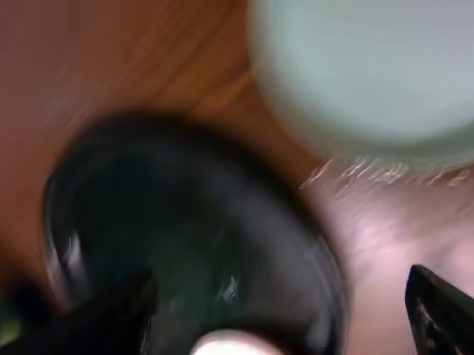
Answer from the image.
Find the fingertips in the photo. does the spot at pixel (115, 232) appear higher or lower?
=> higher
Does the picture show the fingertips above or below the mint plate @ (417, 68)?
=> below
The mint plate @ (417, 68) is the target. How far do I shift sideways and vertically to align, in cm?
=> 9.2 to the right, then 4.9 up
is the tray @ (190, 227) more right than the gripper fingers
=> no
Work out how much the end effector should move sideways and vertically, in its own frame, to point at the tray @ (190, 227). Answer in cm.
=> 8.5 to the left, then 10.4 down
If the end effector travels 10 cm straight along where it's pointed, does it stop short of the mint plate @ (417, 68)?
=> yes
